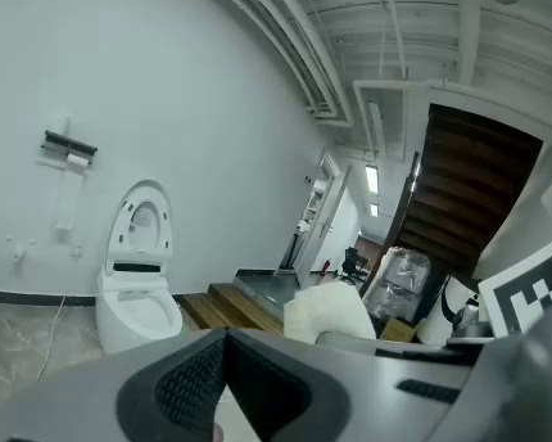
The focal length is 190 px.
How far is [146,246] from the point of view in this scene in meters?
0.975

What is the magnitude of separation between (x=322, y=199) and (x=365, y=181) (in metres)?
1.275

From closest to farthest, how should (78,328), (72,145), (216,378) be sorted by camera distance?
(216,378) → (72,145) → (78,328)

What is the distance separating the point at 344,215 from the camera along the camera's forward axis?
4624 mm

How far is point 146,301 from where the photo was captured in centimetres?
92.0

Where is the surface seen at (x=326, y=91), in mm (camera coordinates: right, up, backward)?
(604, 1384, -1963)

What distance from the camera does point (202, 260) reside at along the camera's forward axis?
165.1cm

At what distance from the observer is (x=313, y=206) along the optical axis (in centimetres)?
412.3

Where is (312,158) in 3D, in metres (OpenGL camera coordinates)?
(0.547, 0.899, -2.841)

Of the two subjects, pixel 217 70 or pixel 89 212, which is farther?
pixel 217 70

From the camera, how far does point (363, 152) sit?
3.184 metres

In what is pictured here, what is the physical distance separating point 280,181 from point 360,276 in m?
5.006

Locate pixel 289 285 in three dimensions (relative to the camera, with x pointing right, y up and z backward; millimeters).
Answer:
(217, -931, -2758)

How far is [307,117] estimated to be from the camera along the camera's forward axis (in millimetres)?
2435

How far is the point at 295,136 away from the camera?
7.657 ft

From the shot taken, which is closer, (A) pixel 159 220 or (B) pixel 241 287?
(A) pixel 159 220

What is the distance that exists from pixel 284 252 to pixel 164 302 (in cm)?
217.5

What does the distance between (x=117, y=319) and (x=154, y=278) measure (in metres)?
0.359

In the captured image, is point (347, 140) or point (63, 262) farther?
point (347, 140)

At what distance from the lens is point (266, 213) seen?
2.274 meters

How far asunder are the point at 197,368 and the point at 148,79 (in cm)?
142.4

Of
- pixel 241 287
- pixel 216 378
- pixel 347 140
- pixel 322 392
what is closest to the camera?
pixel 322 392

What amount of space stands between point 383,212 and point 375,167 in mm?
3184
